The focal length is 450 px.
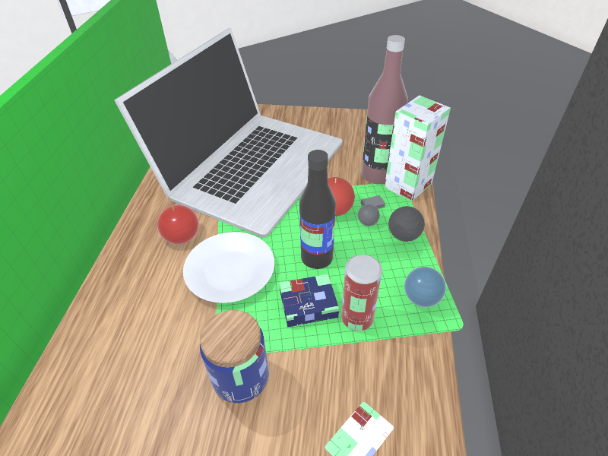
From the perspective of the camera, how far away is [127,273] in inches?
31.84

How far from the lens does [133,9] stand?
95.6 cm

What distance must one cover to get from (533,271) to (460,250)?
28.04 inches

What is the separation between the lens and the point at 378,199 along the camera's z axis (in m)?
0.916

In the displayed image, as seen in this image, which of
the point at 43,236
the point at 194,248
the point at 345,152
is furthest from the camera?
the point at 345,152

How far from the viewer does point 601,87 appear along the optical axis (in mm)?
974

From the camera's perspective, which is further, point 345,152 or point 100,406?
point 345,152

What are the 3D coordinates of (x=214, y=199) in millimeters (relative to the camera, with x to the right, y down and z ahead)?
(-186, -59, 926)

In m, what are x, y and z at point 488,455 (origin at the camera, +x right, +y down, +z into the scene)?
(0.570, 0.704, 1.379)

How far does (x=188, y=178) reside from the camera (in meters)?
0.971

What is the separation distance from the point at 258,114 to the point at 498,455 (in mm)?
1252

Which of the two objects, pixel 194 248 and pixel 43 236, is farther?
pixel 194 248

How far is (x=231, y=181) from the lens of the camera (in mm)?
966

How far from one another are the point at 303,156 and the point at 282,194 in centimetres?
13.5

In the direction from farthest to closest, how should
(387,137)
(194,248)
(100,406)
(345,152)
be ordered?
(345,152) → (387,137) → (194,248) → (100,406)

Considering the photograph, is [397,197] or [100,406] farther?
[397,197]

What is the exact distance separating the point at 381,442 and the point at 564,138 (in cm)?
92.3

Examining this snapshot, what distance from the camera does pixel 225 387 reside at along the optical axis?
0.600m

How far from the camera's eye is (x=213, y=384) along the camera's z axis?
0.625 metres

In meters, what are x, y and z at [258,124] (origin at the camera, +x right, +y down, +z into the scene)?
(-0.116, -0.261, 1.120)

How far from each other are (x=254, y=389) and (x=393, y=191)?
1.696ft

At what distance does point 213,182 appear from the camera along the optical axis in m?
0.962

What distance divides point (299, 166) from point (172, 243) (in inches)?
13.01
